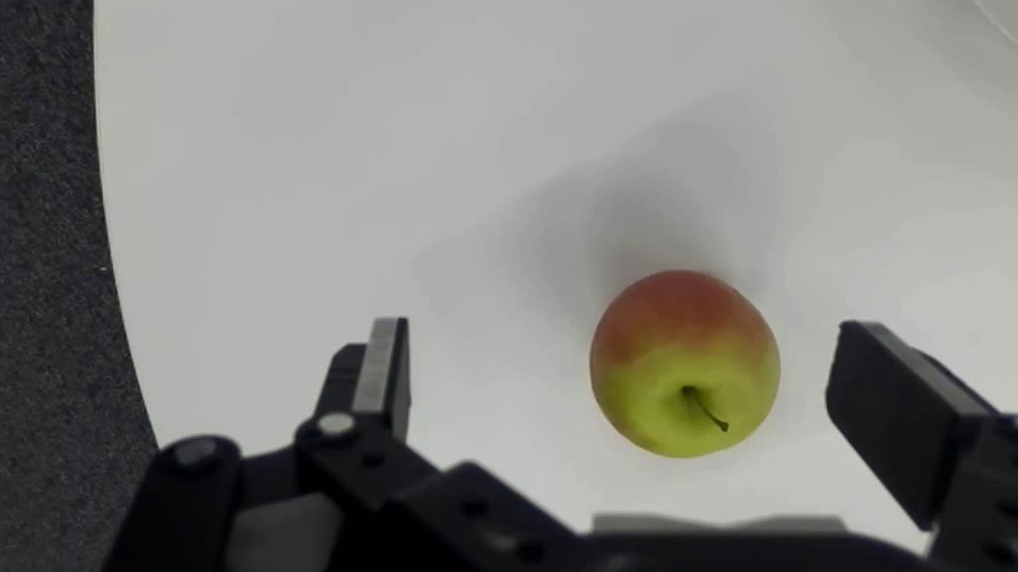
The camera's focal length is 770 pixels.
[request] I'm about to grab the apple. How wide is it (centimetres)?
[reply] 6.4
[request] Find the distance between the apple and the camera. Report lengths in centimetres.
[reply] 26.0
